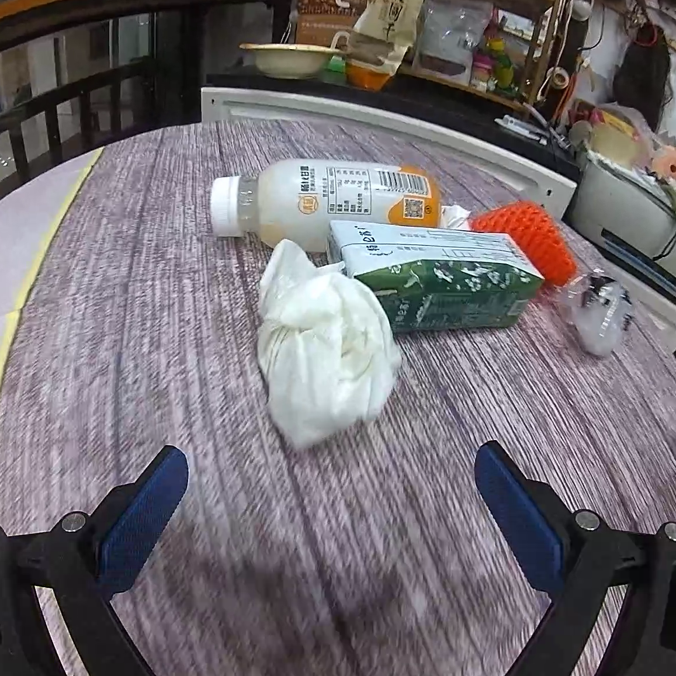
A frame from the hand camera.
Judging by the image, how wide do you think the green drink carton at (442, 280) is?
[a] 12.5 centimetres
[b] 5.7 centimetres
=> [b] 5.7 centimetres
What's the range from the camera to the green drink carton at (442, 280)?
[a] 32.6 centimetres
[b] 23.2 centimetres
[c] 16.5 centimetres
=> [c] 16.5 centimetres
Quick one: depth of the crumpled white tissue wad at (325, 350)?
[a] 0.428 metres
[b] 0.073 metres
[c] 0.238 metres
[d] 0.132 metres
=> [d] 0.132 metres
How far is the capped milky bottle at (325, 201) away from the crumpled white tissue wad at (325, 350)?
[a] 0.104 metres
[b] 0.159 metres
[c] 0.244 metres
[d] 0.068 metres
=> [a] 0.104 metres
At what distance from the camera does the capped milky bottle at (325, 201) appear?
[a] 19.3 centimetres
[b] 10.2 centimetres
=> [a] 19.3 centimetres
